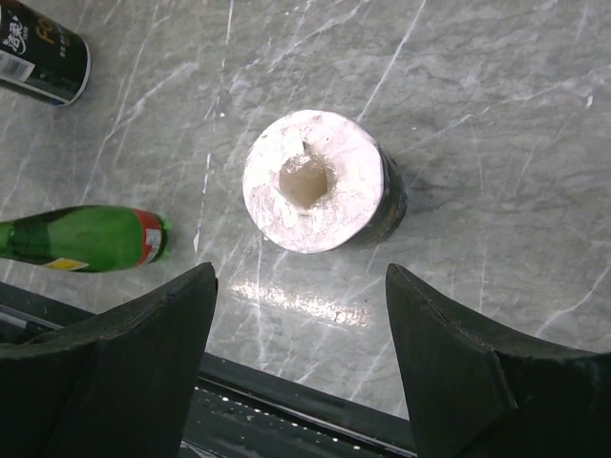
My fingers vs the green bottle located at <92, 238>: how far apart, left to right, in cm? left by 19.6 cm
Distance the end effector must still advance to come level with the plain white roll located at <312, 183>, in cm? 9.9 cm
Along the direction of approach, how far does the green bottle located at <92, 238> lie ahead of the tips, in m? 0.126 m
